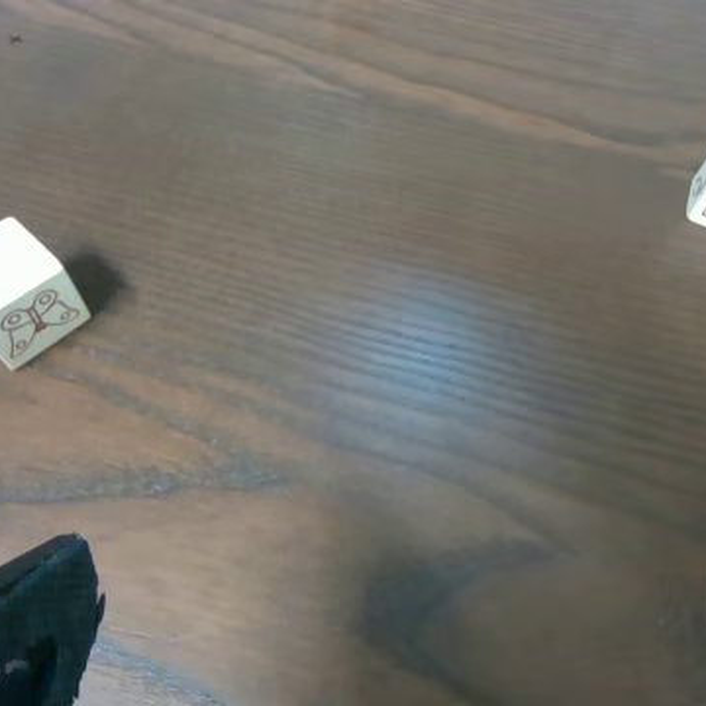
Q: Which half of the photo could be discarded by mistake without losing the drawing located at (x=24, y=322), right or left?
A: right
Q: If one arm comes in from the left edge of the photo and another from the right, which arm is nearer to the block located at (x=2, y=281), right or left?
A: left
